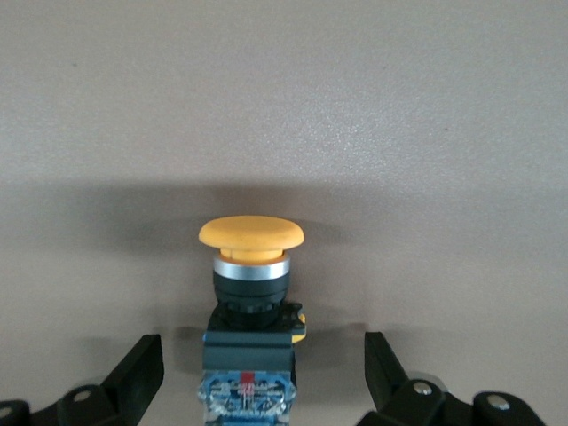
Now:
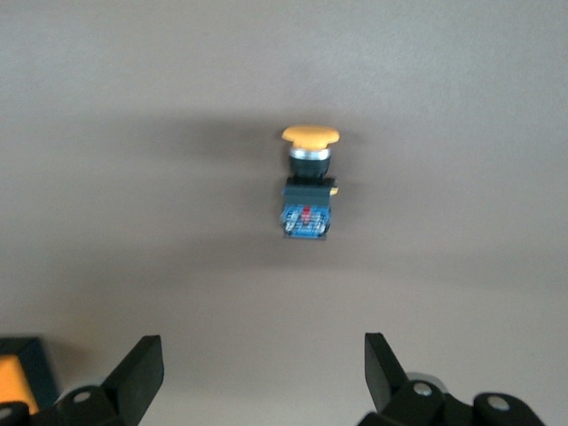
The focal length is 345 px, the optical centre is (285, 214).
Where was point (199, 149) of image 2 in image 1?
[57, 261]
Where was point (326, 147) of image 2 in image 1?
[280, 257]
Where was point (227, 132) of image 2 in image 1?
[107, 231]
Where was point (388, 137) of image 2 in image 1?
[387, 232]
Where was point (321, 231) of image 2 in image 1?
[279, 412]
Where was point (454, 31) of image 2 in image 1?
[481, 63]
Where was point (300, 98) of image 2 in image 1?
[233, 170]
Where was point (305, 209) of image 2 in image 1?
[245, 376]
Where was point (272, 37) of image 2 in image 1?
[182, 72]
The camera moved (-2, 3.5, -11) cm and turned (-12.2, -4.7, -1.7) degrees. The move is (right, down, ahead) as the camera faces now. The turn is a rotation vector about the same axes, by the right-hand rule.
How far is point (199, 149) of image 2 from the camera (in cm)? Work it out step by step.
Same point in image 1: (57, 261)
Lens distortion: small
Corrected for the turn = (57, 261) rotated by (12.2, 4.7, 1.7) degrees = (96, 181)
Disparity in x = 96 − 199 = -103 px
Pixels from centre = 96 − 285 = -189 px
Depth = (focal length × move right − pixels from centre × move ahead) ÷ disparity = (345 × (-2) − (-189) × (-11)) ÷ (-103) = (-690 − 2079) ÷ (-103) = -2769 ÷ (-103) = 26.9 cm
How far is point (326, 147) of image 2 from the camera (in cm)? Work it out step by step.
Same point in image 1: (280, 257)
Lens distortion: small
Corrected for the turn = (280, 257) rotated by (12.2, 4.7, 1.7) degrees = (308, 183)
Disparity in y = 183 − 147 = 36 px
Pixels from centre = 183 − 214 = -31 px
Depth = (focal length × move down − pixels from centre × move ahead) ÷ disparity = (345 × 3.5 − (-31) × (-11)) ÷ 36 = (1207.5 − 341) ÷ 36 = 866.5 ÷ 36 = 24.1 cm
